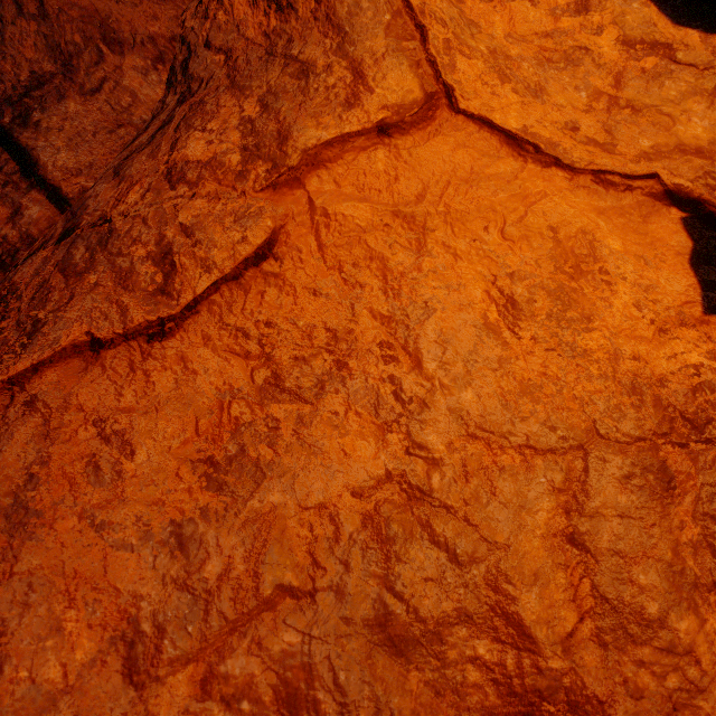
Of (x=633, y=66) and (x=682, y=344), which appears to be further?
(x=633, y=66)

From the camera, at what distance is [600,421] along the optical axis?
0.86 meters

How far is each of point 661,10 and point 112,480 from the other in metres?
2.15

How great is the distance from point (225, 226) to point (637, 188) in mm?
1224

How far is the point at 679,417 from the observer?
2.89ft

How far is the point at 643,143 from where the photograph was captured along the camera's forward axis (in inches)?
43.8

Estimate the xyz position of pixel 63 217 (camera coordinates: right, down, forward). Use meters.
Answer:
(-1.02, -0.49, 1.24)

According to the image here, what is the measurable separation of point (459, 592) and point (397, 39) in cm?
154

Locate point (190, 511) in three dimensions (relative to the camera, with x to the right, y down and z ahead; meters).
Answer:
(-0.38, 0.35, 0.82)

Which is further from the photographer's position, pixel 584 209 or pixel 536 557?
pixel 584 209

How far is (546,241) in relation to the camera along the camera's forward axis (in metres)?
0.99

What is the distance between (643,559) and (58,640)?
124cm

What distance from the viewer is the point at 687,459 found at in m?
0.86

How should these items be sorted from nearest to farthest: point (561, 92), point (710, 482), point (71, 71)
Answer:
point (710, 482), point (561, 92), point (71, 71)

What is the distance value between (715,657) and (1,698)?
1.46m

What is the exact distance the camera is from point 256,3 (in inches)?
50.8

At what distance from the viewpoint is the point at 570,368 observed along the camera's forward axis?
35.0 inches

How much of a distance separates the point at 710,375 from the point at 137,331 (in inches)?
59.4

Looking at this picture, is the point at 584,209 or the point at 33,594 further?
the point at 584,209

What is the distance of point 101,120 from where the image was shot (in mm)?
1442

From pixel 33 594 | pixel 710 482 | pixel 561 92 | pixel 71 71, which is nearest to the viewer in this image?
pixel 33 594

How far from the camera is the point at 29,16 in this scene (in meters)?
1.45

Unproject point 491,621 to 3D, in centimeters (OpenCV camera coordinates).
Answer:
(29, 58, 79)
